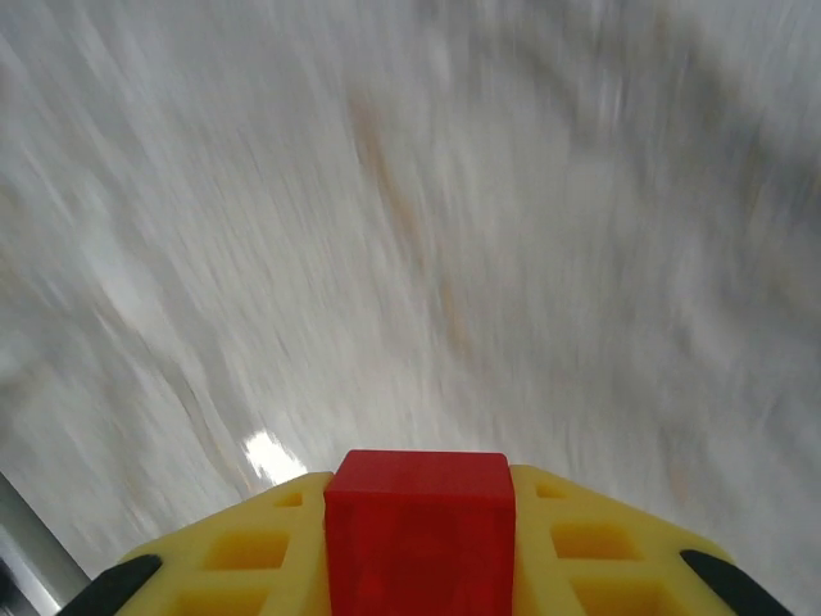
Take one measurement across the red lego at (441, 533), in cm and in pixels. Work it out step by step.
True size ≈ 2.7 cm
Endpoints: (326, 533), (513, 533)
Size in pixels = 513 − 326 = 187 px
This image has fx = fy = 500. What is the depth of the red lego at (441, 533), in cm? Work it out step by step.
Depth = focal length × true size ÷ size in pixels = 500 × 2.7 ÷ 187 = 7.2 cm
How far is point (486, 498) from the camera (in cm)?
7.4
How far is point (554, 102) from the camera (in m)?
0.196
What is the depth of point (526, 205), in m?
0.193
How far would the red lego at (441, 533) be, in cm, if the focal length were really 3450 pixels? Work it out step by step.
Depth = focal length × true size ÷ size in pixels = 3450 × 2.7 ÷ 187 = 49.8 cm
